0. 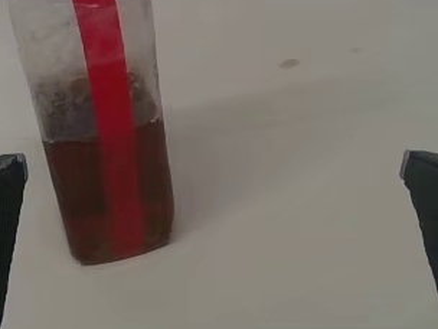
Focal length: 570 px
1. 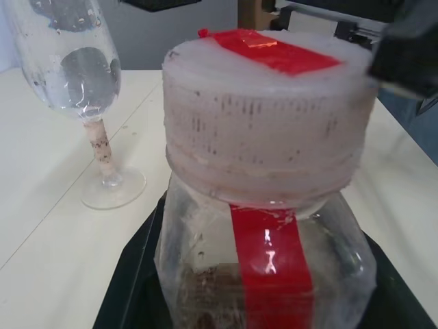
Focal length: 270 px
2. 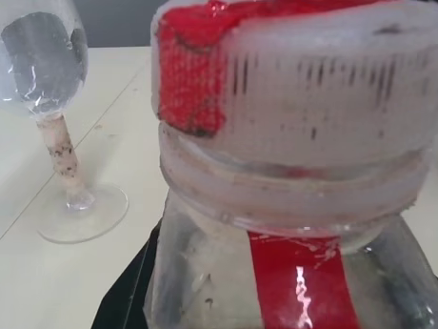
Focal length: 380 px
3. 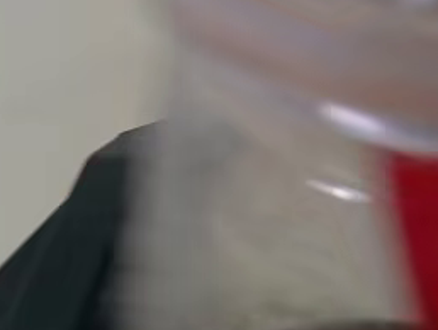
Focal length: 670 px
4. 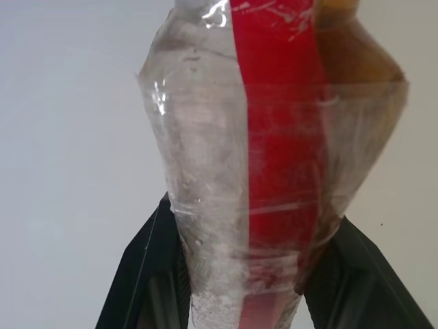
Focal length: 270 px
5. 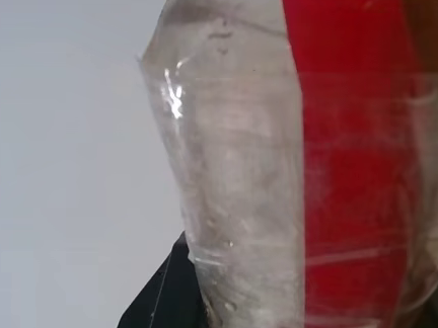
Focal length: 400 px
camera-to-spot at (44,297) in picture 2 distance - 9 inches
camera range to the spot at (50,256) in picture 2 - 10 inches
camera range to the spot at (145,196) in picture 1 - 11 inches
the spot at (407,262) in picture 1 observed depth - 8 inches
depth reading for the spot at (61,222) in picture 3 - 3 inches
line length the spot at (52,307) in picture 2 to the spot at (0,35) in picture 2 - 6 inches
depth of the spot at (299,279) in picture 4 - 3 inches
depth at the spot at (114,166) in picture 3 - 3 inches
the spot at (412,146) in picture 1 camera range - 13 inches
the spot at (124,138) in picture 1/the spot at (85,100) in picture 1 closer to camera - The spot at (85,100) in picture 1
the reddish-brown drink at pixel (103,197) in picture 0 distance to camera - 8 inches
